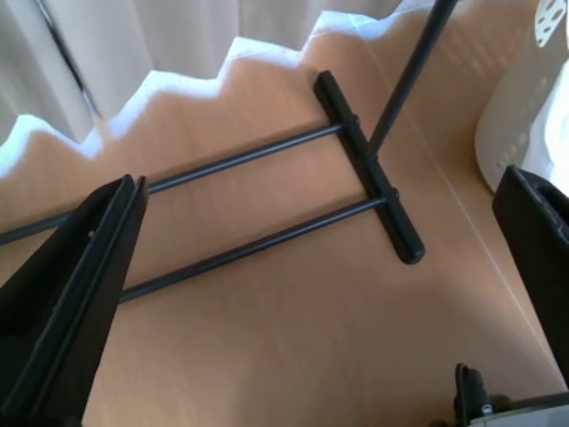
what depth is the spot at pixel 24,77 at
About 73.7 centimeters.
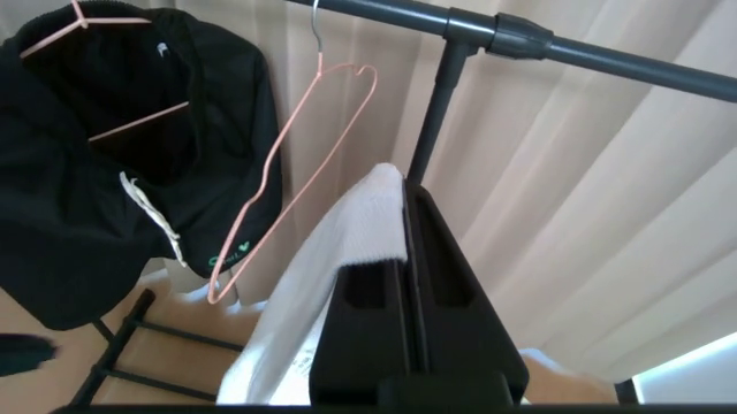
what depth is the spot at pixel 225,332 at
About 132.8 centimeters.
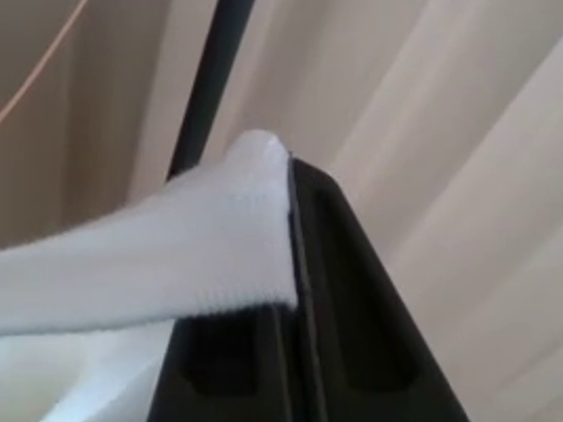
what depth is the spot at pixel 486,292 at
About 112.0 centimeters.
